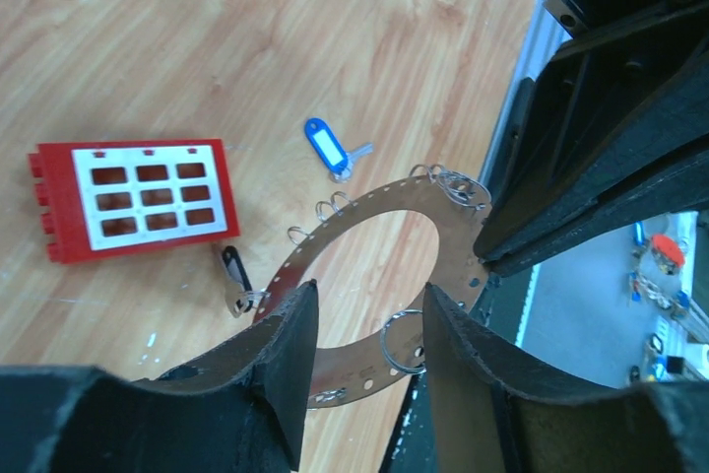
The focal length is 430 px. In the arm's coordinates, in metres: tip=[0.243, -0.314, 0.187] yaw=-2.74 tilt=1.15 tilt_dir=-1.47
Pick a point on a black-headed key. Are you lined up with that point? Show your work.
Black-headed key: pixel (233, 268)
Spot straight below the gripper: (227, 299)
Offset right in the image ≈ 0.003 m
Offset up in the image ≈ 0.022 m
Image right, in the arm's axes = (cos(yaw), sin(yaw)) = (cos(-2.74), sin(-2.74)) = (-0.920, -0.391)
Image up, in the arm's axes = (-sin(yaw), cos(yaw)) = (0.391, -0.920)
Move = offset right * image right + offset up * image up = 0.003 * (-0.920, -0.391) + 0.022 * (0.391, -0.920) = (0.006, -0.021) m
Goal = tip + move = (0.243, -0.314) + (0.006, -0.021) = (0.249, -0.335) m
Length of the move = sqrt(0.006^2 + (-0.021)^2) = 0.022 m
Lined up (within 0.02 m)? 0.022 >= 0.02, so no
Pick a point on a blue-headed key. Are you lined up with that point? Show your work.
Blue-headed key: pixel (328, 148)
Spot straight below the gripper: (227, 299)
Offset right in the image ≈ 0.073 m
Offset up in the image ≈ 0.126 m
Image right, in the arm's axes = (cos(yaw), sin(yaw)) = (cos(-2.74), sin(-2.74)) = (-0.920, -0.391)
Image up, in the arm's axes = (-sin(yaw), cos(yaw)) = (0.391, -0.920)
Move = offset right * image right + offset up * image up = 0.073 * (-0.920, -0.391) + 0.126 * (0.391, -0.920) = (-0.018, -0.144) m
Goal = tip + move = (0.243, -0.314) + (-0.018, -0.144) = (0.225, -0.458) m
Length of the move = sqrt((-0.018)^2 + (-0.144)^2) = 0.145 m
Lined up (within 0.02 m)? 0.145 >= 0.02, so no
